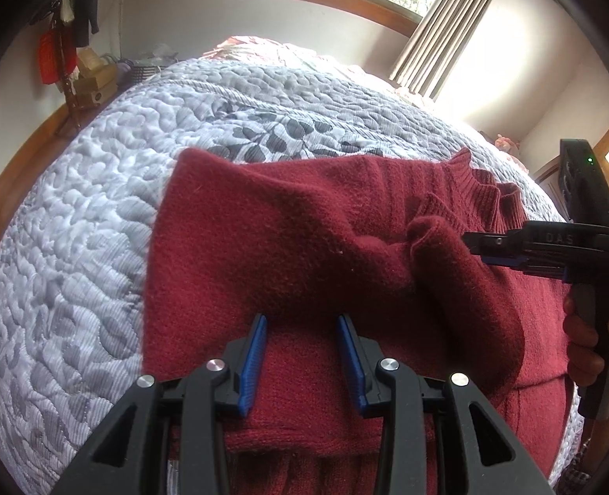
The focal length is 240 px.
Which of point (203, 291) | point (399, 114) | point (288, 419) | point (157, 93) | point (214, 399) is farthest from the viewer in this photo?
point (399, 114)

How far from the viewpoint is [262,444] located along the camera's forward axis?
0.071m

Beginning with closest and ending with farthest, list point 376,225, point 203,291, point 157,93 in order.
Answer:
point 203,291, point 376,225, point 157,93

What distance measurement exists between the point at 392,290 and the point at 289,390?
0.236 feet

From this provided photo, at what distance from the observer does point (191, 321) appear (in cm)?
10.1

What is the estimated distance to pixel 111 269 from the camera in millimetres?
103

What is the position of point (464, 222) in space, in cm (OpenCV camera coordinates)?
(15.9, -2.7, 20.0)

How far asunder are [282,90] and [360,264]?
257 millimetres

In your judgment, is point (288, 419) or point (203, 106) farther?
point (203, 106)

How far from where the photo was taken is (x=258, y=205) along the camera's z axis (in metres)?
0.124

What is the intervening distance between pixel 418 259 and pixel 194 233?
0.386ft

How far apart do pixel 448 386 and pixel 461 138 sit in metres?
0.352

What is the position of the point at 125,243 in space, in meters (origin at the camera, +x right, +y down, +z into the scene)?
(-0.106, -0.004, 0.114)

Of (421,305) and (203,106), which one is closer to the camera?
(421,305)

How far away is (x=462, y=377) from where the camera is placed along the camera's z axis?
6.2 cm

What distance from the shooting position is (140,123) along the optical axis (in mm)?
178

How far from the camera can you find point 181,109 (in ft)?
0.656

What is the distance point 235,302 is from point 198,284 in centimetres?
2.0

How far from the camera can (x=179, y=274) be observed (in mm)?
107

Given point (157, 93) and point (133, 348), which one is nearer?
point (133, 348)

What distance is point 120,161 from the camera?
0.163 meters

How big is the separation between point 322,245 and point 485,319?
0.098 meters

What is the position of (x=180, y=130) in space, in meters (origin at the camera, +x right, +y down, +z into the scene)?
(-0.120, -0.117, 0.193)
